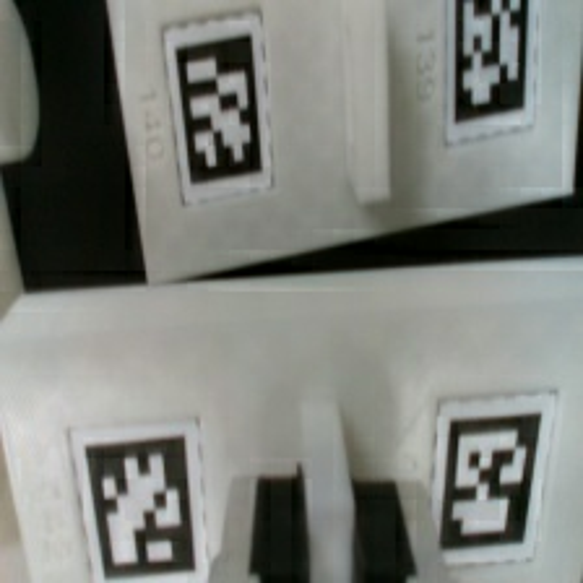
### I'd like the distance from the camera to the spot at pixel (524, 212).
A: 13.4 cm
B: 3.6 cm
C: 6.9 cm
A: 13.4 cm

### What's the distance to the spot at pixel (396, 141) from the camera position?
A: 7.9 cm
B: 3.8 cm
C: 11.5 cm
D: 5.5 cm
C: 11.5 cm

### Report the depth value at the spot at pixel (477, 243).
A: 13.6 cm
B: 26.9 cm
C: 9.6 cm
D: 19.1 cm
A: 13.6 cm

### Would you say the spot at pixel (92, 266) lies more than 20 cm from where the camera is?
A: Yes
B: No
B: No

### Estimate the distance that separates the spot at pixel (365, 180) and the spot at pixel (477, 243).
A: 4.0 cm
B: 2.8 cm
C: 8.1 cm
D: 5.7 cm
D: 5.7 cm

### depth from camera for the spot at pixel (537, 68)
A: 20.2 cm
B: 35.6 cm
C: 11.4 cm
C: 11.4 cm

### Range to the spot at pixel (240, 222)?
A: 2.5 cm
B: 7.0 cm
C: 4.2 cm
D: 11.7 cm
D: 11.7 cm

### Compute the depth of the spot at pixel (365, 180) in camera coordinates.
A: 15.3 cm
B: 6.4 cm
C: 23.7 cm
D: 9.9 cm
D: 9.9 cm

